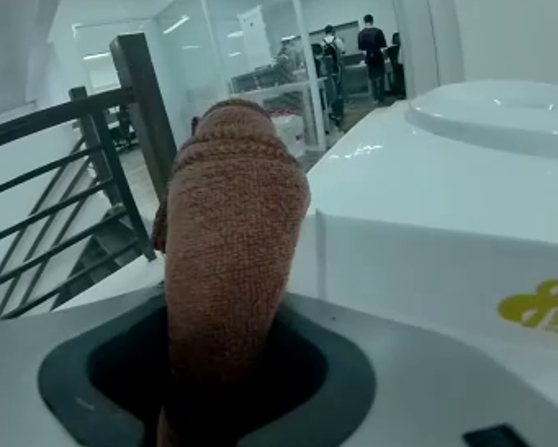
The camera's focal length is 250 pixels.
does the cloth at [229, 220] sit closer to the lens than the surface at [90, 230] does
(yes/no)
Yes
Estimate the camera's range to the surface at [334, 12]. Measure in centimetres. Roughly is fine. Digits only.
382
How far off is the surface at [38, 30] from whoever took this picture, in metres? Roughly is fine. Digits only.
1.29
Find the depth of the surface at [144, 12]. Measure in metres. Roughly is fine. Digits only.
2.56
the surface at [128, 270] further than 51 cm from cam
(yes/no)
Yes
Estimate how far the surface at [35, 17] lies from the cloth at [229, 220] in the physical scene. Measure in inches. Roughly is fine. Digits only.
123
